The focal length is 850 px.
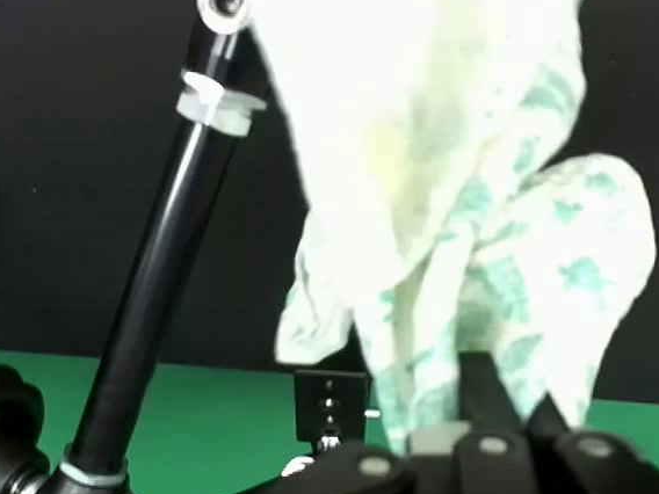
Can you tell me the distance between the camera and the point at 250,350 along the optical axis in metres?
0.556

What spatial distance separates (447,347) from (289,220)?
1.136ft

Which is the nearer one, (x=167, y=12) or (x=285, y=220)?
(x=167, y=12)

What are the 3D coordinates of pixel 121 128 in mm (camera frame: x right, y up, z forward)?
(-114, 64, 474)

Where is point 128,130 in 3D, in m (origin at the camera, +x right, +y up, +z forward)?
(-0.110, 0.063, 0.475)

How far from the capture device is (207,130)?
0.938ft

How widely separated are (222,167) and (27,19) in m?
0.208

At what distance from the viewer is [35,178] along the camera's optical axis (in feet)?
1.633

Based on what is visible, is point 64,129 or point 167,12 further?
point 64,129

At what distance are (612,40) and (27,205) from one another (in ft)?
1.105

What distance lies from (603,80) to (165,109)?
0.228 metres

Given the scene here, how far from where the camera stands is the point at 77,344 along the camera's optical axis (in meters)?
0.566

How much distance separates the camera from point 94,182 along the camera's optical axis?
496mm

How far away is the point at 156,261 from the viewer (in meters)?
0.303

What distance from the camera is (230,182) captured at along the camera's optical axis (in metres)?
0.486

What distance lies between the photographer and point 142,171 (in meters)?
0.489

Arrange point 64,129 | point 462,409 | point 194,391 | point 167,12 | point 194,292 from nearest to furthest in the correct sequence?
point 462,409
point 167,12
point 64,129
point 194,292
point 194,391
